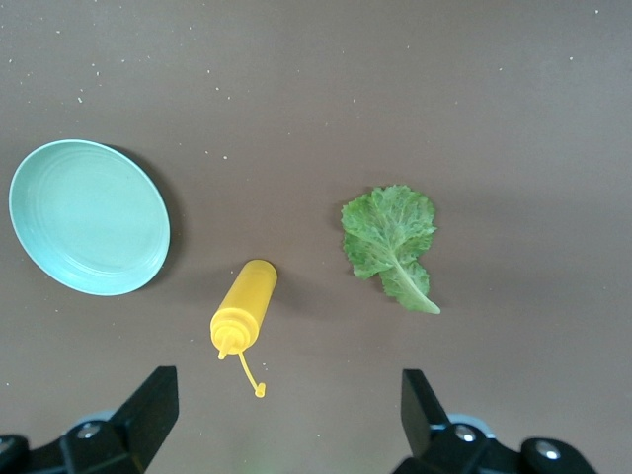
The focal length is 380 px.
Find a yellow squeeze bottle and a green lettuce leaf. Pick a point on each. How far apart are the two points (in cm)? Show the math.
Yellow squeeze bottle: at (245, 314), depth ≈ 36.9 cm
Green lettuce leaf: at (392, 242), depth ≈ 45.6 cm
Gap across the image ≈ 17.3 cm
Depth gap = 45.6 - 36.9 = 8.7 cm
Straight-line distance = sqrt(gap across the image^2 + depth gap^2) = sqrt(17.3^2 + 8.7^2) = 19.4 cm
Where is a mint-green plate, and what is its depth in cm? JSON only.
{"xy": [89, 218], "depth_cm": 48.5}
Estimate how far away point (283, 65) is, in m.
0.42
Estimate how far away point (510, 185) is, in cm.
44.9
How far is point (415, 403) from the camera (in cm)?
12.7
